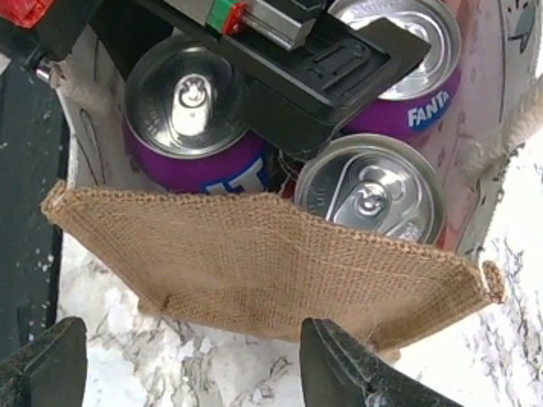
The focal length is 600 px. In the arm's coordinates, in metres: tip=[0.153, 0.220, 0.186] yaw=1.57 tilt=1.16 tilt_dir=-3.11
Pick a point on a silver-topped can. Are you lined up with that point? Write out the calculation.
Silver-topped can: at (368, 183)
Going straight down, the gripper lands at: (229, 381)
Gap right in the image ~ 0.057 m
Gap up in the image ~ 0.060 m
Image right, in the arm's axes = (cos(yaw), sin(yaw)) = (cos(1.57), sin(1.57)) = (0.001, 1.000)
Image up, in the arm's axes = (-sin(yaw), cos(yaw)) = (-1.000, 0.001)
Move = gap right * image right + gap up * image up = 0.057 * (0.001, 1.000) + 0.060 * (-1.000, 0.001) = (-0.060, 0.057) m
New position = tip + move = (0.153, 0.220) + (-0.060, 0.057) = (0.093, 0.277) m
Length of the move = sqrt((-0.060)**2 + 0.057**2) = 0.083 m
Lined up (within 0.02 m)? 0.083 >= 0.02, so no
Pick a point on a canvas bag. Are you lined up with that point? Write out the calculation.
Canvas bag: at (246, 264)
Going straight down, the gripper lands at: (229, 381)
Gap right in the image ~ 0.012 m
Gap up in the image ~ 0.032 m
Image right, in the arm's axes = (cos(yaw), sin(yaw)) = (cos(1.57), sin(1.57)) = (0.001, 1.000)
Image up, in the arm's axes = (-sin(yaw), cos(yaw)) = (-1.000, 0.001)
Move = gap right * image right + gap up * image up = 0.012 * (0.001, 1.000) + 0.032 * (-1.000, 0.001) = (-0.032, 0.012) m
New position = tip + move = (0.153, 0.220) + (-0.032, 0.012) = (0.121, 0.232) m
Length of the move = sqrt((-0.032)**2 + 0.012**2) = 0.034 m
Lined up (within 0.02 m)? 0.034 >= 0.02, so no
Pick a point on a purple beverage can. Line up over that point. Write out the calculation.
Purple beverage can: at (417, 101)
Going straight down, the gripper lands at: (229, 381)
Gap right in the image ~ 0.078 m
Gap up in the image ~ 0.094 m
Image right, in the arm's axes = (cos(yaw), sin(yaw)) = (cos(1.57), sin(1.57)) = (0.001, 1.000)
Image up, in the arm's axes = (-sin(yaw), cos(yaw)) = (-1.000, 0.001)
Move = gap right * image right + gap up * image up = 0.078 * (0.001, 1.000) + 0.094 * (-1.000, 0.001) = (-0.094, 0.078) m
New position = tip + move = (0.153, 0.220) + (-0.094, 0.078) = (0.059, 0.298) m
Length of the move = sqrt((-0.094)**2 + 0.078**2) = 0.122 m
Lined up to begin with (within 0.02 m)? 0.122 >= 0.02, so no
